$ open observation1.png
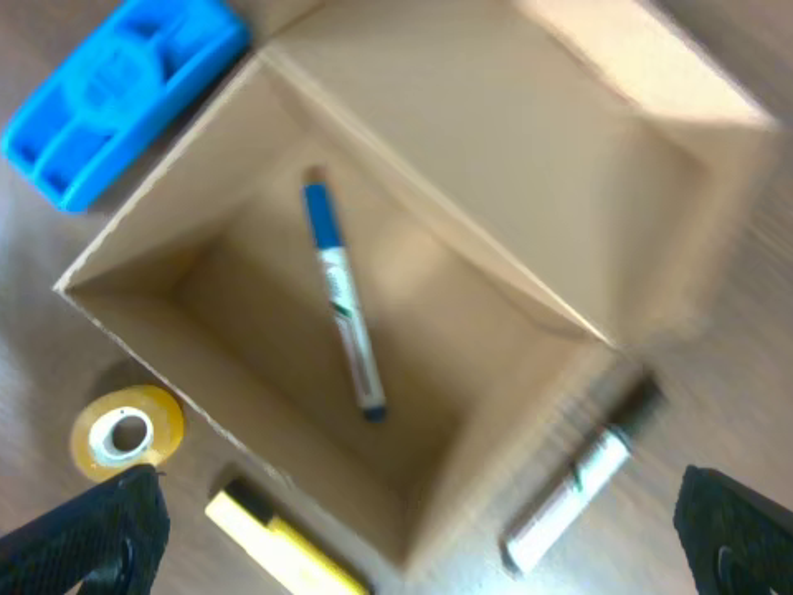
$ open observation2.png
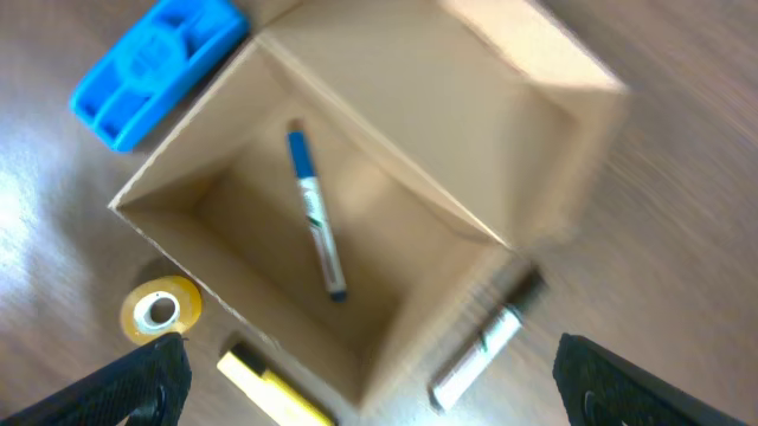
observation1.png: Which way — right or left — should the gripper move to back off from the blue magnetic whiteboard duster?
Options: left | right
right
